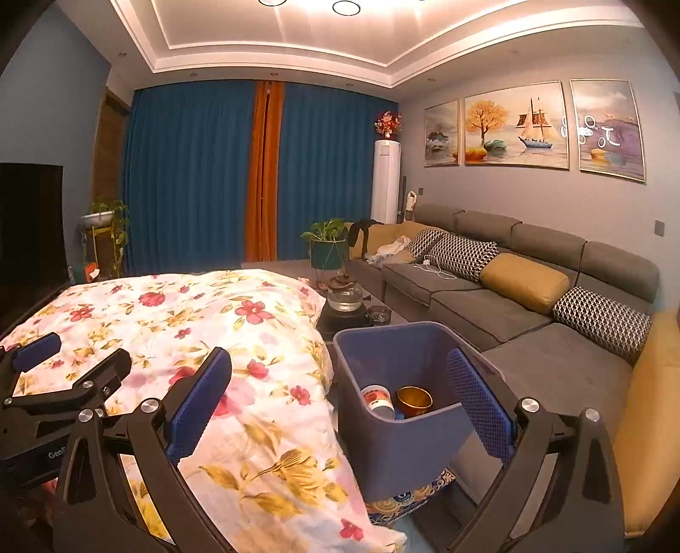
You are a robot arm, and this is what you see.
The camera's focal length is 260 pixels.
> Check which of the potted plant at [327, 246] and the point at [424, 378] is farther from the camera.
The potted plant at [327, 246].
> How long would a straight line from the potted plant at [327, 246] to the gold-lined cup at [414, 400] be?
~0.95m.
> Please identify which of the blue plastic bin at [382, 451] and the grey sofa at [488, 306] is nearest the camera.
The blue plastic bin.
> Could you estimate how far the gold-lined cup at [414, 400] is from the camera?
~0.50m.
